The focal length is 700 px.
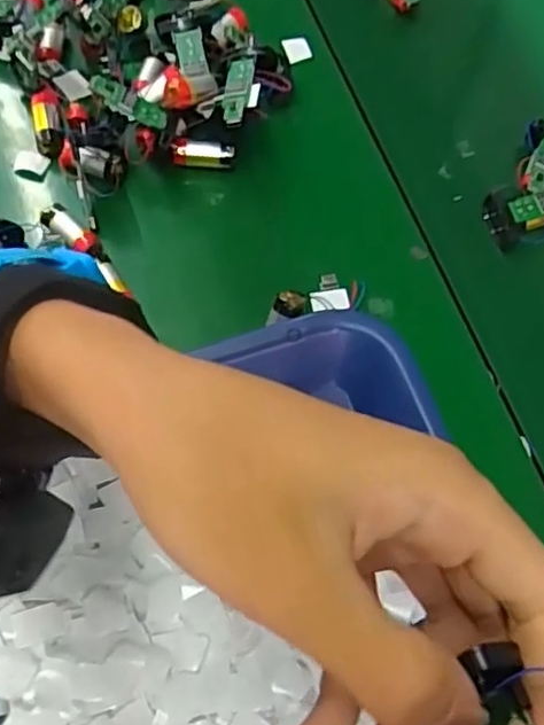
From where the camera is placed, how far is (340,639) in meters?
0.147

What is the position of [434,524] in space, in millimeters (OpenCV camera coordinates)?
(37, 37, 158)

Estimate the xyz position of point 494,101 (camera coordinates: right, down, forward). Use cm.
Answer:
(33.0, -38.7, 104.5)

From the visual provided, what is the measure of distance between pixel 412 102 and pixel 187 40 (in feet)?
0.670

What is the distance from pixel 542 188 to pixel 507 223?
3.0cm

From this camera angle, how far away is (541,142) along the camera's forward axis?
42.8 centimetres

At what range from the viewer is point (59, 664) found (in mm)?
300

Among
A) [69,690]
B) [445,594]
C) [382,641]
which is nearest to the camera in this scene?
[382,641]

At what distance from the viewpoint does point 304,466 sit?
0.159 m

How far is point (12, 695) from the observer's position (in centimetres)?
29.3

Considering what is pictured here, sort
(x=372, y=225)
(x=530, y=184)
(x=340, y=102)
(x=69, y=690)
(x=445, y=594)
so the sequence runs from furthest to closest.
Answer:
1. (x=372, y=225)
2. (x=340, y=102)
3. (x=530, y=184)
4. (x=69, y=690)
5. (x=445, y=594)

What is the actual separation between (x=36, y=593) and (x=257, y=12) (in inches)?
15.31

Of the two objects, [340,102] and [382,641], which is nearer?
[382,641]

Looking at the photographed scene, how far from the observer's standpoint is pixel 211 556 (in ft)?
0.515

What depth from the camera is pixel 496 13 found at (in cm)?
93.8

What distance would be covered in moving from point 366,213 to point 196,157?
5.89 inches

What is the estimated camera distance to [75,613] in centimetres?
31.0

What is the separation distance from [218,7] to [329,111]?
3.78 inches

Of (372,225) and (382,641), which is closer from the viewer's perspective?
(382,641)

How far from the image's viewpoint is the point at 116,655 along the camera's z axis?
0.997 feet

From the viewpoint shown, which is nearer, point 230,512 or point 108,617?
point 230,512

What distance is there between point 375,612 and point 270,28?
431 millimetres

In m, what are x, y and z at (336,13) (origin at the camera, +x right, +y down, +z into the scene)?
(0.047, -0.253, 0.517)
